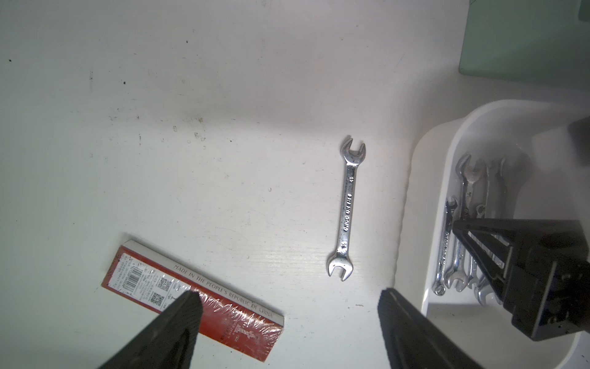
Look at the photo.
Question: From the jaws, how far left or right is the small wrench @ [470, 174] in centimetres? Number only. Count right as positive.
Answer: 20.3

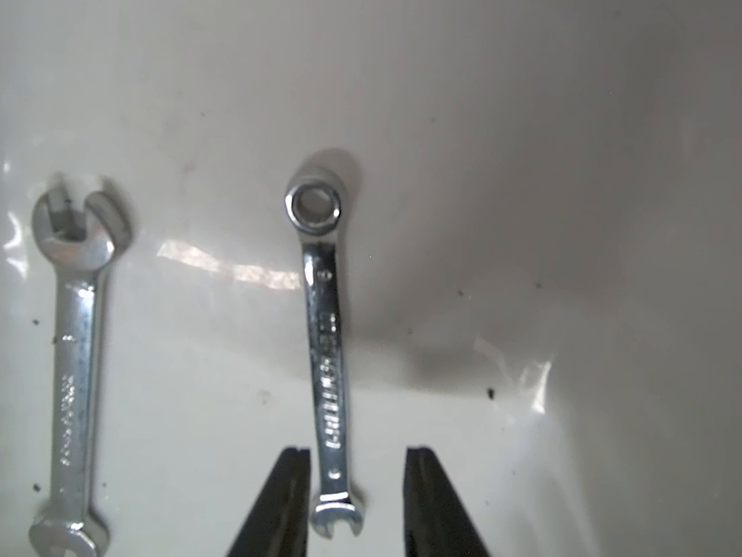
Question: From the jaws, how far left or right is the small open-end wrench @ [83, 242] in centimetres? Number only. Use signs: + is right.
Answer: -6.2

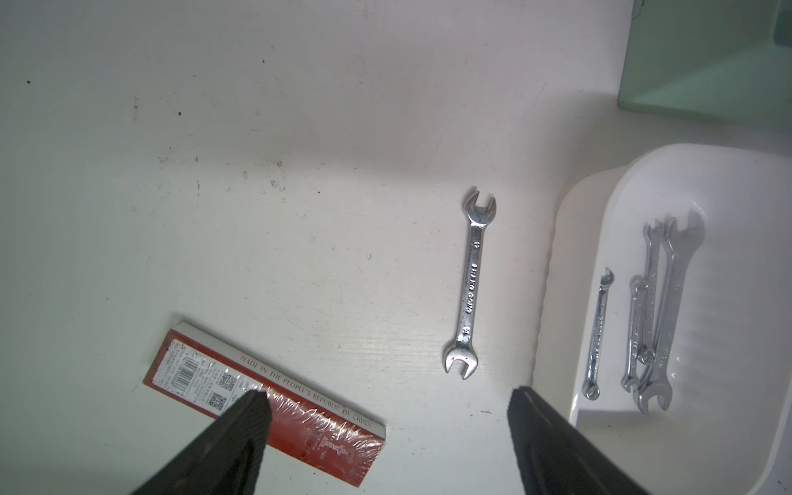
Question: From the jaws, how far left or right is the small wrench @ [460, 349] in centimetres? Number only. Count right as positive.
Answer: 5.9

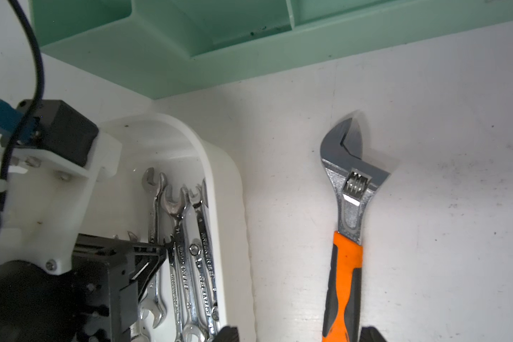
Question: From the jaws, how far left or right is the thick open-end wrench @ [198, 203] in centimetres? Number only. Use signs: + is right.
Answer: -9.0

